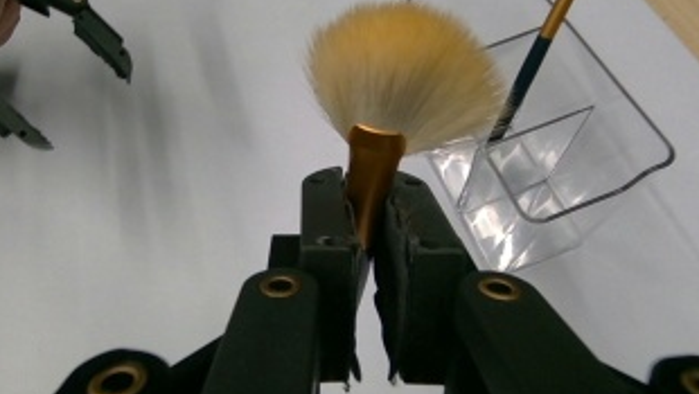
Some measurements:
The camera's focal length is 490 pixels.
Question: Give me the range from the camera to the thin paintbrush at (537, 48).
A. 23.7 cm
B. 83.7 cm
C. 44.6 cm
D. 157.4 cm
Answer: A

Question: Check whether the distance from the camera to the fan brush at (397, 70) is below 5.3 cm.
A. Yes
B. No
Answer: B

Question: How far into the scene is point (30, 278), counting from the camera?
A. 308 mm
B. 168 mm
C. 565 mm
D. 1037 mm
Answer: A

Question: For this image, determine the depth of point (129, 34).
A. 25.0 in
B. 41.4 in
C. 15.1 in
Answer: C

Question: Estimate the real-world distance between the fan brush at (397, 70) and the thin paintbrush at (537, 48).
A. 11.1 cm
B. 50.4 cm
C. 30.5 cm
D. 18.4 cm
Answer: D

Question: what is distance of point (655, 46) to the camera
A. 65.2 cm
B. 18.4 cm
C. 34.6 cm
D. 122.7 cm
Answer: C

